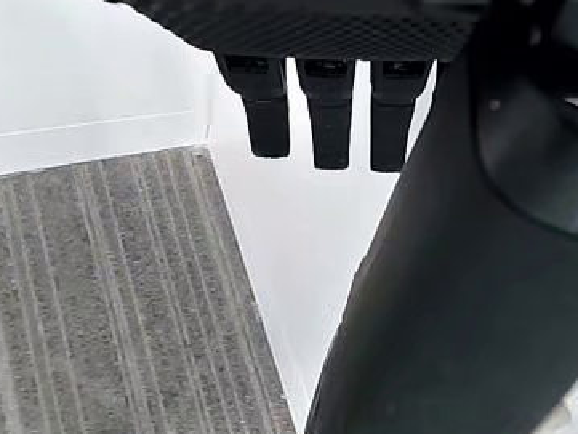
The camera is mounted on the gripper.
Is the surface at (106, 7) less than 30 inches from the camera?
Yes.

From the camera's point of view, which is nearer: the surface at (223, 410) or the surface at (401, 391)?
The surface at (401, 391).

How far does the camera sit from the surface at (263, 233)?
21.3 inches.

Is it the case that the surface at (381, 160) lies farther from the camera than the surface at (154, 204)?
No.

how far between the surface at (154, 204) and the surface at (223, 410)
10.9 inches.

